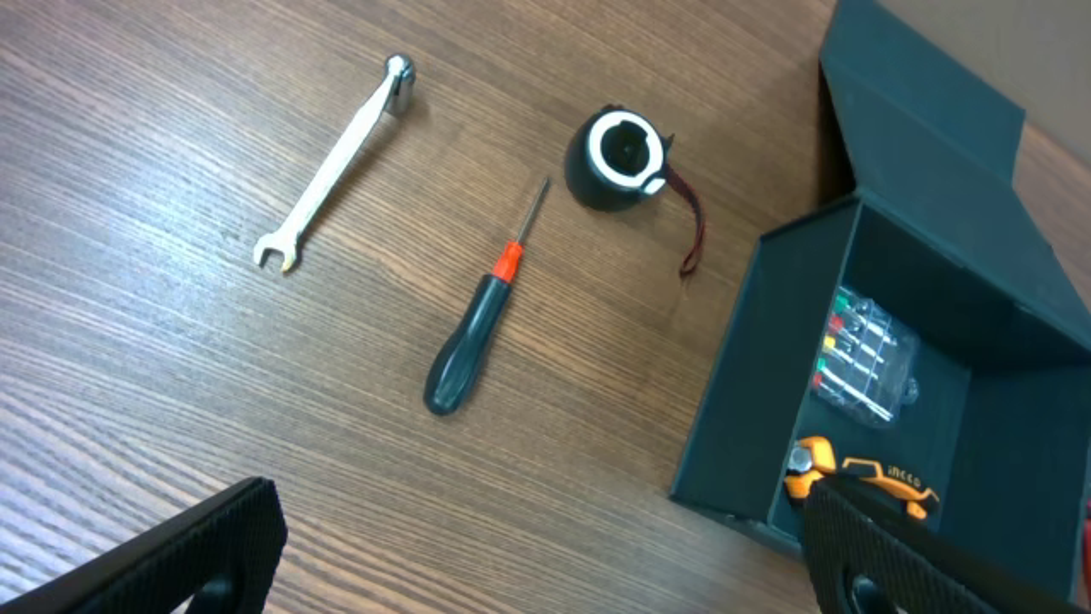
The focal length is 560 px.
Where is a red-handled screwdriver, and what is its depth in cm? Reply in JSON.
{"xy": [456, 367], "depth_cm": 27.9}
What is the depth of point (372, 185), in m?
0.297
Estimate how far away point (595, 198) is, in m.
0.320
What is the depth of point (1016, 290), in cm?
31.5
